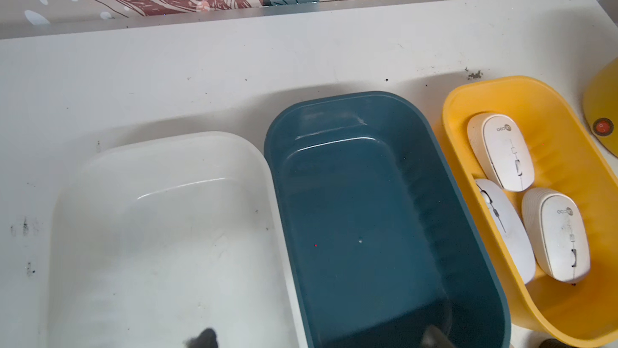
Q1. The white oblong plastic box at (161,148) is the destination. Which way should the teal oblong plastic box at (353,98) be pushed: left or right?
A1. left

Q2. Along the gripper's pointing axis, does a displacement of 3.9 in bring the fingertips beyond the plane level with the teal oblong plastic box at (353,98)? True or false?
A2. false

